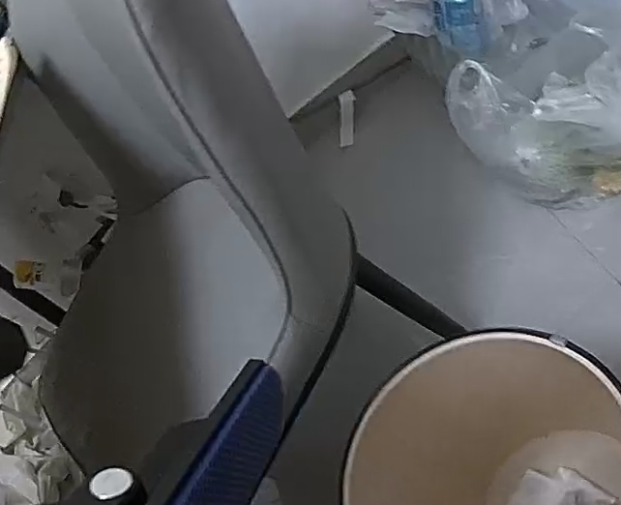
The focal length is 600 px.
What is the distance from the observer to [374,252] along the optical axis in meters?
1.121

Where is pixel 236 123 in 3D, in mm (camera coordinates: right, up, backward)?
(-58, 95, -442)

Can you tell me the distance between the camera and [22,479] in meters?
1.337

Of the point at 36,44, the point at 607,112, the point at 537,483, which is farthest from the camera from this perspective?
the point at 607,112

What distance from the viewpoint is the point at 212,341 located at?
59.4 cm

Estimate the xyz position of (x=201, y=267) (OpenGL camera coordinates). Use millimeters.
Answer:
(-124, -18, -665)

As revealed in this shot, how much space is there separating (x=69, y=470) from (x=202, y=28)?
1.369 meters

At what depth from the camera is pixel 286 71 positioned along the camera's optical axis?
130.2cm

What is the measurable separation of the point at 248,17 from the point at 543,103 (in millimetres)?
677

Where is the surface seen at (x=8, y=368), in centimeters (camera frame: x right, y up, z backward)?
(-10.3, -3.9, -17.7)

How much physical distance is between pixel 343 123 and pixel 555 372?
0.997m

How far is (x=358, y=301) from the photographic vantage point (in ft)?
3.550

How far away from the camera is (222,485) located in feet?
0.313

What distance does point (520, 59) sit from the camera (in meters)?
0.884

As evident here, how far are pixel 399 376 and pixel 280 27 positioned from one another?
96.3 cm

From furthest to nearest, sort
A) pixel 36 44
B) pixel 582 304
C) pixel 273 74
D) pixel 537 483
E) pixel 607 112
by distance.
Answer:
pixel 273 74, pixel 582 304, pixel 607 112, pixel 36 44, pixel 537 483

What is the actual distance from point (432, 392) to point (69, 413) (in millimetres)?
475

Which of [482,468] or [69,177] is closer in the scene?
[482,468]

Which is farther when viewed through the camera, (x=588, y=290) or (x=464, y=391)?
(x=588, y=290)

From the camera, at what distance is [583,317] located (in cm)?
81.0

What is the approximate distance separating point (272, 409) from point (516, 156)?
2.742 ft

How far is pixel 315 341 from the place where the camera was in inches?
22.28

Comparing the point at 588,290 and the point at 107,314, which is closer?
the point at 107,314
